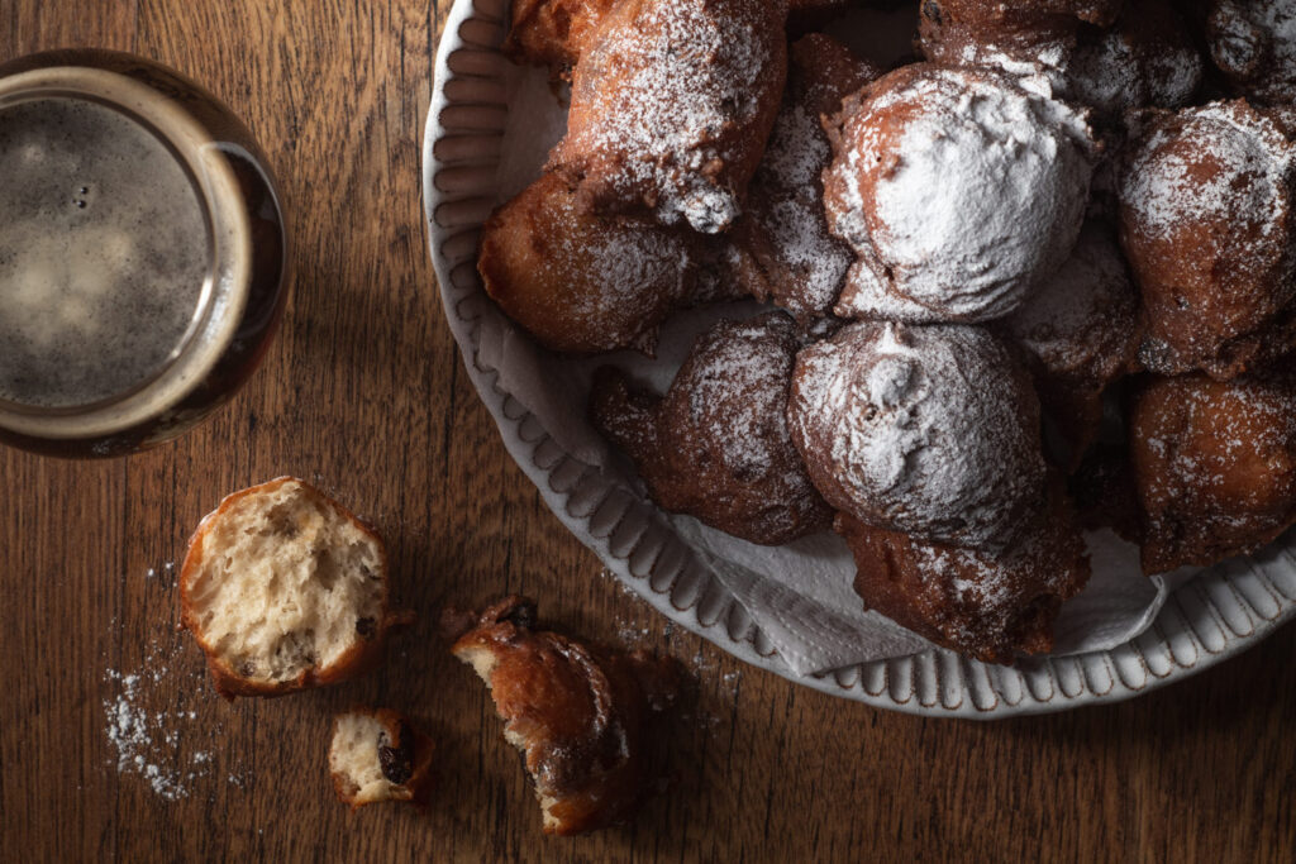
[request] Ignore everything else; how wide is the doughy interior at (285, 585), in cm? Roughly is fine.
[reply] About 5 cm across.
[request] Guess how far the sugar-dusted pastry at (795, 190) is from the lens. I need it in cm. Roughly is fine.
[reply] The sugar-dusted pastry at (795, 190) sits about 37 cm away.
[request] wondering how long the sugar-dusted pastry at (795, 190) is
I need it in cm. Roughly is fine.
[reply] Somewhere around 7 cm.
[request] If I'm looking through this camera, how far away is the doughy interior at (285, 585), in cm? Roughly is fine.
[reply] 42 cm.
